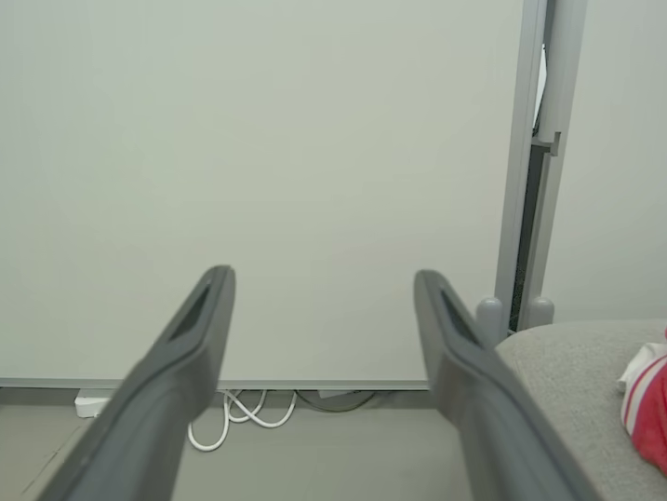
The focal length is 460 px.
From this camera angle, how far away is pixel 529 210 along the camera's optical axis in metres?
0.696

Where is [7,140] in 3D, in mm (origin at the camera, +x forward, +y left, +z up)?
(678, 494, 168)

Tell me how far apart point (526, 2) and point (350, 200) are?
0.345 m

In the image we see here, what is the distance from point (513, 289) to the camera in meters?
0.761

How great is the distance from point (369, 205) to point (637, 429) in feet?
1.520

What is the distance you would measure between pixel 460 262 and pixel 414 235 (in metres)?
0.088

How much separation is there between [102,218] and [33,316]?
24.9cm

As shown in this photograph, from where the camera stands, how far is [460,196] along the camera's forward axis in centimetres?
68.0

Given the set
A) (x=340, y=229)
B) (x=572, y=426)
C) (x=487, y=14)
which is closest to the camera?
(x=572, y=426)

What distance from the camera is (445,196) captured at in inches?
26.83

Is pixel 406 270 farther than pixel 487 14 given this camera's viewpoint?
Yes

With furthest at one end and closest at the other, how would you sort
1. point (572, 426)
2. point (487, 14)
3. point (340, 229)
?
point (340, 229), point (487, 14), point (572, 426)

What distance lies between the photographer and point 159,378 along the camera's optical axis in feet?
0.245

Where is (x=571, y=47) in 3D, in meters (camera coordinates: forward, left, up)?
(0.599, -0.312, 0.267)

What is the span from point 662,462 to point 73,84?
30.51 inches

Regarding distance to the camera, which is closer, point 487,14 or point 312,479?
point 487,14

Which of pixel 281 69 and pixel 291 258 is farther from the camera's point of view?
pixel 291 258

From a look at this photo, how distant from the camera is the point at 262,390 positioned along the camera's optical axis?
896 mm

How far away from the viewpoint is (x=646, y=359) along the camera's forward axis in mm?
335

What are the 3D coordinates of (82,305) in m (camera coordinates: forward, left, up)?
(0.782, 0.437, -0.096)

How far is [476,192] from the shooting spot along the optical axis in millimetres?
677

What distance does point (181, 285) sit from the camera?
755 mm

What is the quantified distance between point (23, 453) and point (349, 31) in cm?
87.4
